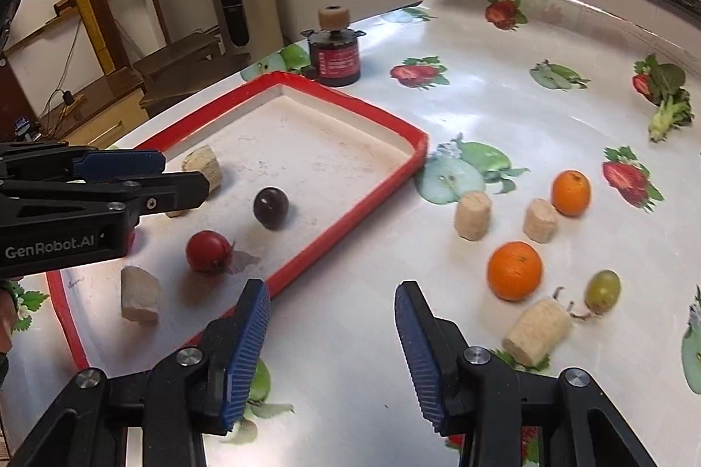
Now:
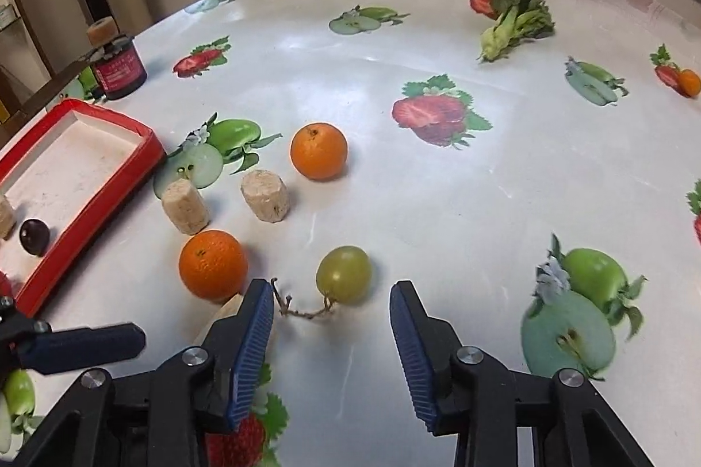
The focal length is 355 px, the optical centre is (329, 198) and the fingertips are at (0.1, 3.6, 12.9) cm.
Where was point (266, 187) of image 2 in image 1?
[551, 215]
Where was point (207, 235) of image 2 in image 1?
[520, 246]
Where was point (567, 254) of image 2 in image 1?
out of view
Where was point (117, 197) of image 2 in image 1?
[389, 191]
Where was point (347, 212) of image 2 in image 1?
[589, 245]
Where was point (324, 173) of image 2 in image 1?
[575, 212]
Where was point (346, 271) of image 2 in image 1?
[609, 288]
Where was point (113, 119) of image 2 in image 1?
[361, 109]
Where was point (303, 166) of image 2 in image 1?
[561, 203]
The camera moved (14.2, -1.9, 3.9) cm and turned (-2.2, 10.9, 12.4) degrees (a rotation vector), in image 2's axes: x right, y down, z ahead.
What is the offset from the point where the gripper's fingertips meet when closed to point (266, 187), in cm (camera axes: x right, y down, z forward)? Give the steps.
Match in image 1: (551, 215)
Lens distortion: too large to triangulate
Depth by eye ≈ 19.5 cm
Right of the camera = (x − centre x) × depth ÷ focal length = (266 − 329) × 19.5 ÷ 355 = -3.5 cm
Down from the camera = (y − centre y) × depth ÷ focal length = (187 − 198) × 19.5 ÷ 355 = -0.6 cm
From the fingertips = (right, down, depth) − fingertips = (-3.5, -0.6, 19.5) − (0.1, 3.6, 12.9) = (-3.6, -4.2, 6.6) cm
Between the fingers? no
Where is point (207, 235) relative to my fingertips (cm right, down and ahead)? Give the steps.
Match in image 1: (520, 246)
Lens distortion: too large to triangulate
Depth by eye ≈ 17.1 cm
Right of the camera ≈ -6.2 cm
Down from the camera ≈ 1.9 cm
From the fingertips = (right, down, depth) − fingertips = (-6.2, 1.9, 17.1) − (0.1, 3.6, 12.9) = (-6.3, -1.7, 4.2) cm
Between the fingers? no
